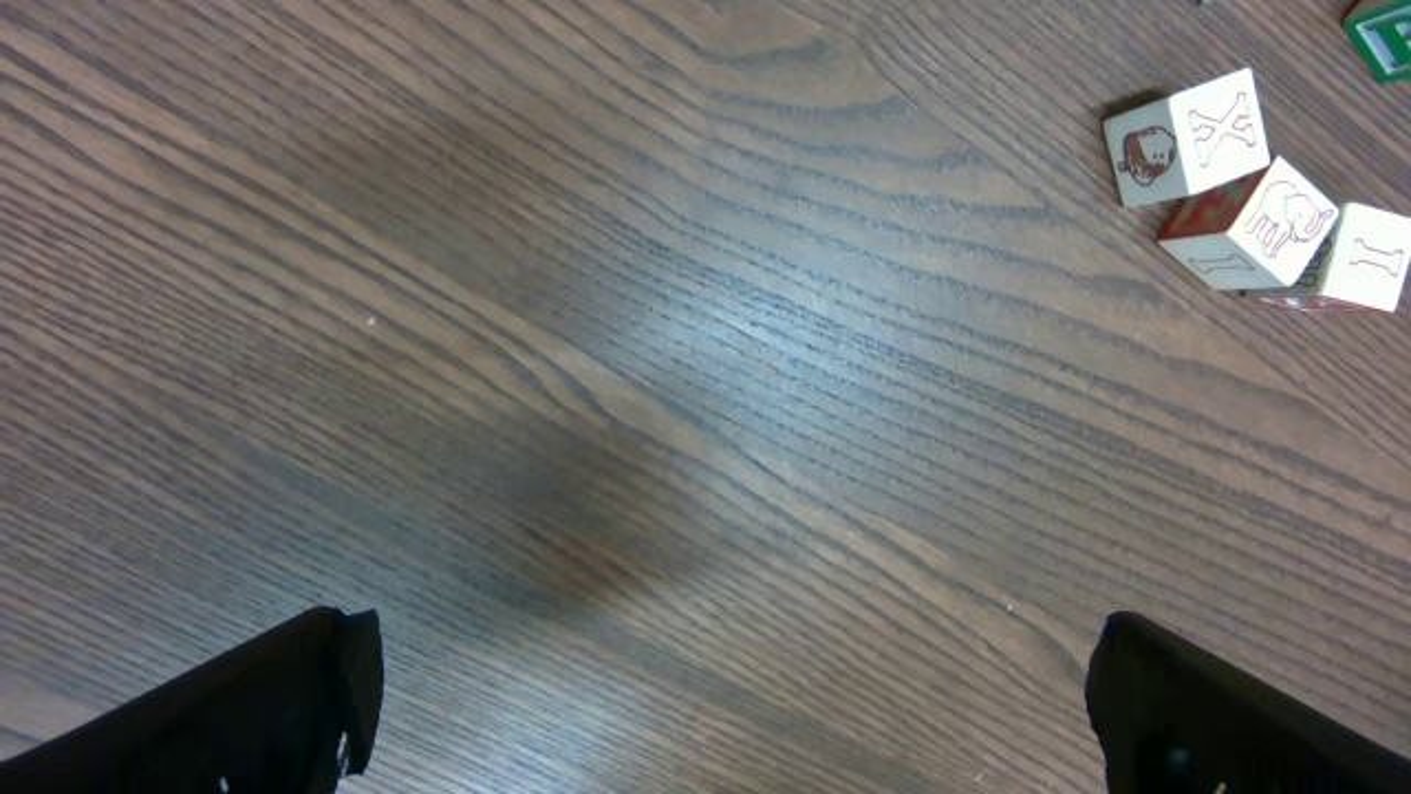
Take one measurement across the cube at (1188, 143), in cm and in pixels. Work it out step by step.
Actual size ≈ 3.0 cm
Edges: (1172, 96), (1205, 190)
Size in the image = √((1205 - 1172)² + (190 - 96)²) = 100 px
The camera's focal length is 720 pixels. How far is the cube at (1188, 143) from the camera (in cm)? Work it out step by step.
Distance from the camera = focal length · actual size / size in the image = 720 · 3.0 / 100 = 21.6 cm
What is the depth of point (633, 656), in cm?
23.3
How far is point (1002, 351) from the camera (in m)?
0.245
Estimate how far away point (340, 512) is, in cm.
21.2
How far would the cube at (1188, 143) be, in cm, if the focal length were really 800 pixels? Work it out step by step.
Distance from the camera = focal length · actual size / size in the image = 800 · 3.0 / 100 = 24.0 cm
